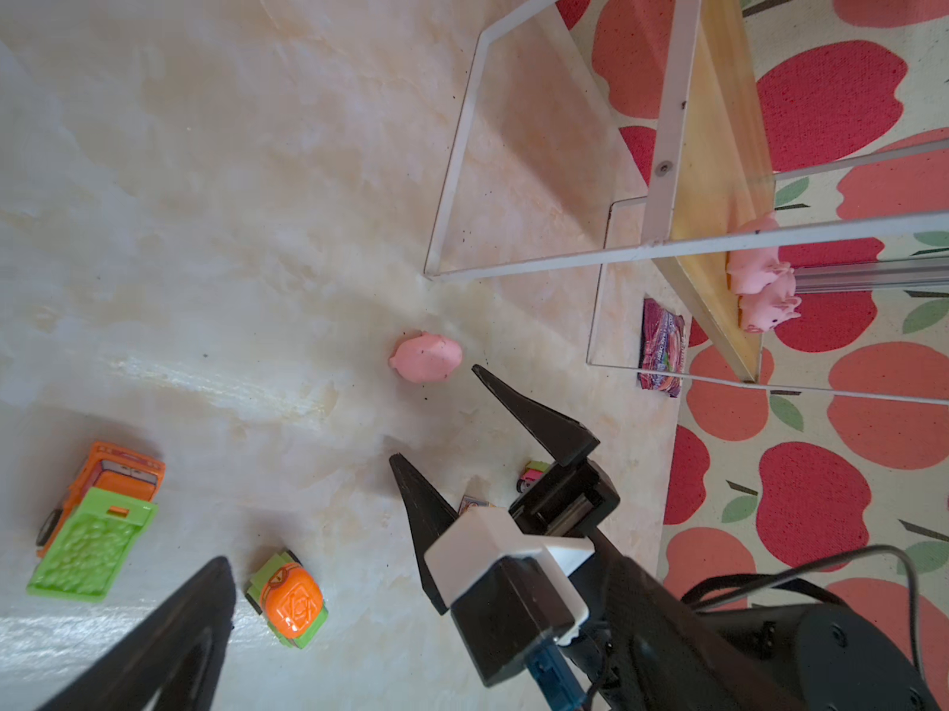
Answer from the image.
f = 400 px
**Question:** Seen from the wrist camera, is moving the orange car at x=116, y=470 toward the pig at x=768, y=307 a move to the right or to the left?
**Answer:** right

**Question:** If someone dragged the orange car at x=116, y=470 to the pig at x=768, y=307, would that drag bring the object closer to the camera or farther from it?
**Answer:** farther

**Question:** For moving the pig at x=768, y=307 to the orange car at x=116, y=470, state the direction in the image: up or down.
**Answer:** down

